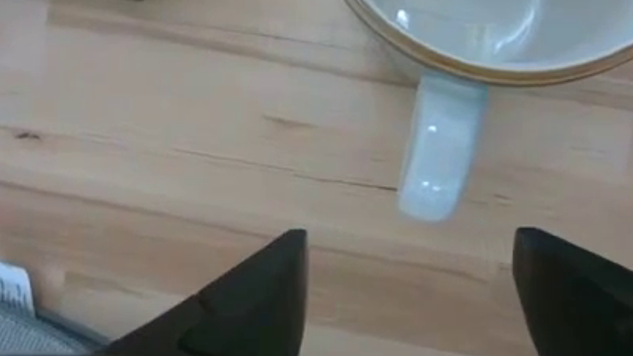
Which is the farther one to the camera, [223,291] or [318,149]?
[318,149]

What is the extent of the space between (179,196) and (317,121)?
0.07 metres

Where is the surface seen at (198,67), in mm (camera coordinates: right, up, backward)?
(-53, 50, -235)

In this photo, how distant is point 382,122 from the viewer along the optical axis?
8.83 inches

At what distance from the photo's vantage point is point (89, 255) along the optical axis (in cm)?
24.9

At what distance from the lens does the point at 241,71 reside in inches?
9.14

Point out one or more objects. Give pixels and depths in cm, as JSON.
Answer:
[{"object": "handle", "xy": [432, 163], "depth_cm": 12.6}]

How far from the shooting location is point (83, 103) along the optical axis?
24.4 cm

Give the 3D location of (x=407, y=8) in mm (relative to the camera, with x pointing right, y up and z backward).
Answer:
(40, 74, -219)

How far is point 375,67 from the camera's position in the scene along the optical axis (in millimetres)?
223

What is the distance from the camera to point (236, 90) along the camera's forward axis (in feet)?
0.77

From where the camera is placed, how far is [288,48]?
8.98 inches

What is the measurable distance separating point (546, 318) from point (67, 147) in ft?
0.74

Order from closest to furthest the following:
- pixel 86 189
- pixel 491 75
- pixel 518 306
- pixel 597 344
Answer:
pixel 597 344
pixel 491 75
pixel 518 306
pixel 86 189

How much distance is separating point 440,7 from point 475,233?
0.327 feet

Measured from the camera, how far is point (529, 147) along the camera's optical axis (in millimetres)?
215

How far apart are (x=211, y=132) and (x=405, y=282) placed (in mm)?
110

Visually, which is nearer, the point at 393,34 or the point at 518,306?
the point at 393,34
